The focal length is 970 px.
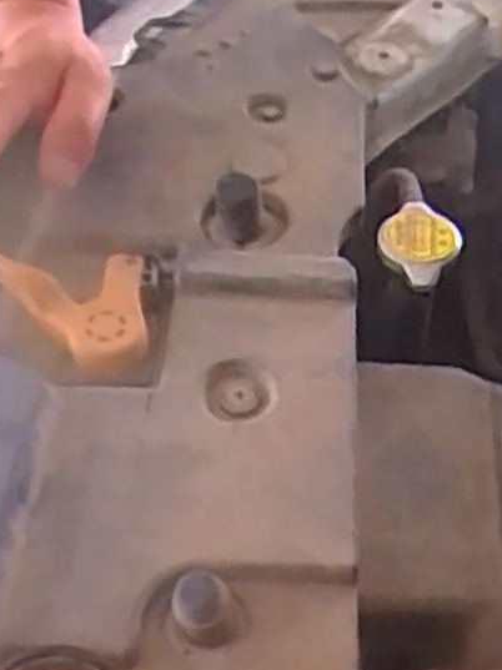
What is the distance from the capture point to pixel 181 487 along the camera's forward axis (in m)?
0.401

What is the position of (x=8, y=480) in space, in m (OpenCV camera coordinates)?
(-0.097, 0.059, 0.393)

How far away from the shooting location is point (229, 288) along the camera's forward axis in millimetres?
479

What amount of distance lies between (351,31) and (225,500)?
0.384 meters

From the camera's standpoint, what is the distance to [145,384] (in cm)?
44.3

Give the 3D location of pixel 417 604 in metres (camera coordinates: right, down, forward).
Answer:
(0.073, 0.119, 0.412)

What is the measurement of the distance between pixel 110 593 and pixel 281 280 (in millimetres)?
183

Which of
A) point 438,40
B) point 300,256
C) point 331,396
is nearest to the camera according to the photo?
point 331,396

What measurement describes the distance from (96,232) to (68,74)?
0.260ft

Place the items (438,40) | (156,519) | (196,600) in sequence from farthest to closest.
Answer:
1. (438,40)
2. (156,519)
3. (196,600)

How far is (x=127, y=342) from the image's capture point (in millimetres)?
456

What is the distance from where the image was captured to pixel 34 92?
50.9 cm

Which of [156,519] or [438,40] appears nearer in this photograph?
[156,519]

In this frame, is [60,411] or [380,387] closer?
[60,411]

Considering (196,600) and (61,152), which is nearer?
(196,600)

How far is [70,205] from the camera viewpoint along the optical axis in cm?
51.6

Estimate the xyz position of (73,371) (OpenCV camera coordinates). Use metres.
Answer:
(-0.081, 0.018, 0.452)

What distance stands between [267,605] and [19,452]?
121 mm

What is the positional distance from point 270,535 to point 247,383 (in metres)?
0.084

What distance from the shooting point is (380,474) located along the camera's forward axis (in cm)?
45.5

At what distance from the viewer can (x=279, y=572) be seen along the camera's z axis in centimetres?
37.9

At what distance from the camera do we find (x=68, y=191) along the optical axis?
20.44 inches

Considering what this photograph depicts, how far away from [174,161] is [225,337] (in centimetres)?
13.4
